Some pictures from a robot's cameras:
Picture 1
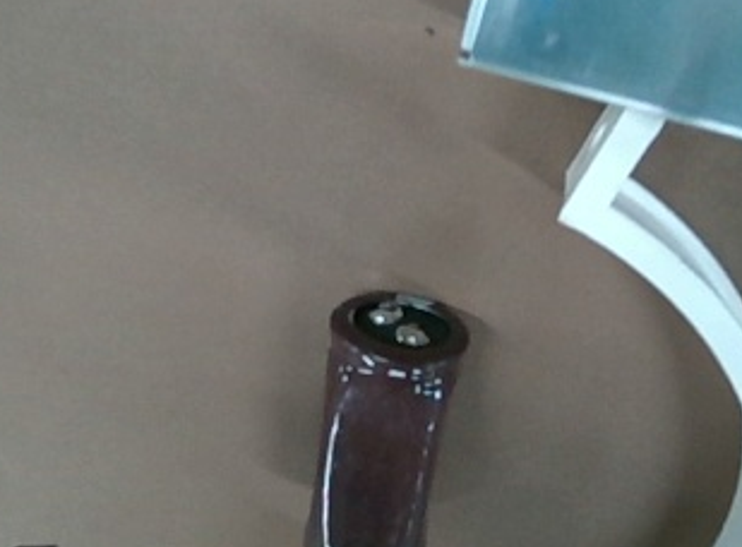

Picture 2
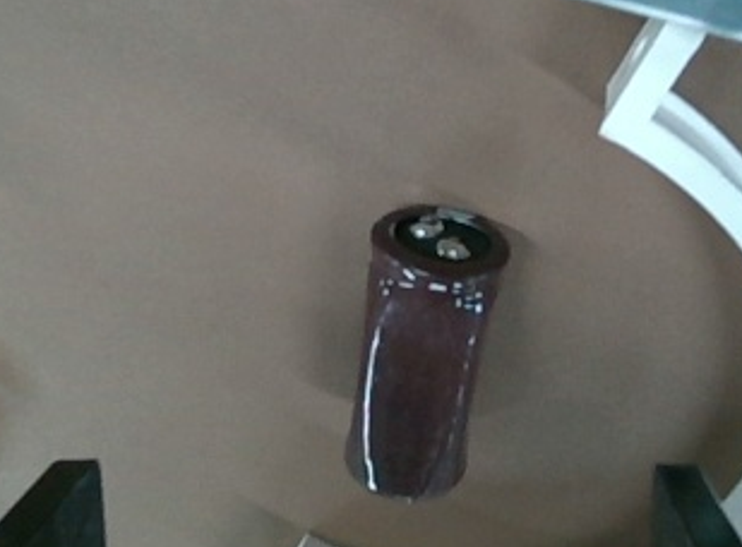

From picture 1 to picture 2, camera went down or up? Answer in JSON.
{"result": "down"}
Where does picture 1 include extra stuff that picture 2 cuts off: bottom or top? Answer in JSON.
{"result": "top"}
